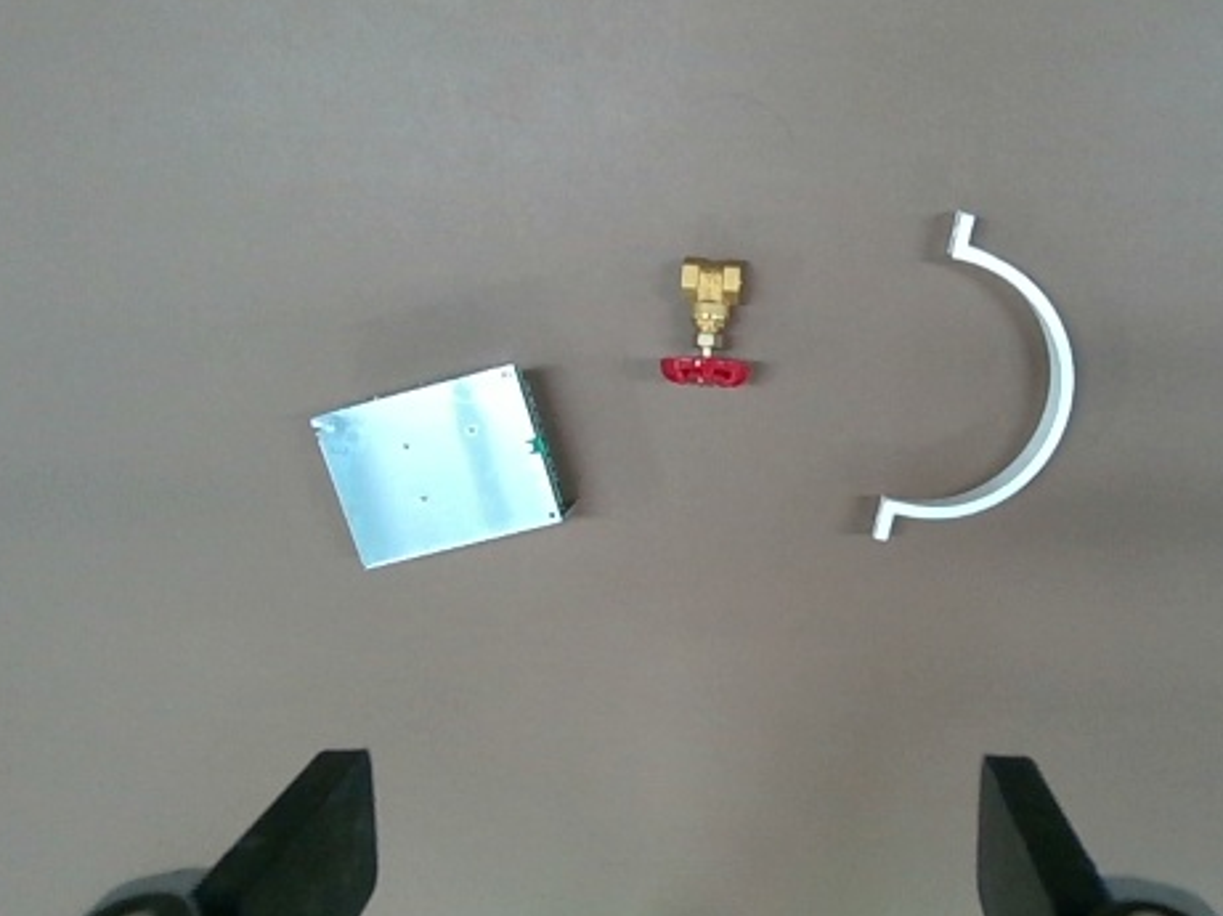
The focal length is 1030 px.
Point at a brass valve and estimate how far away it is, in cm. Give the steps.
Pixel: (712, 285)
Edges: (712, 261), (712, 354)
Size in the image = 354 - 261 = 93 px
Actual size ≈ 5.3 cm
Distance = focal length × actual size / size in the image = 1030 × 5.3 / 93 = 58.7 cm
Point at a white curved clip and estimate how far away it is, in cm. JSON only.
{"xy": [1059, 399], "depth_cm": 59.5}
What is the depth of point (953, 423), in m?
0.626
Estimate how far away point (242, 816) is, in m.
0.712
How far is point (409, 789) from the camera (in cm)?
70.0
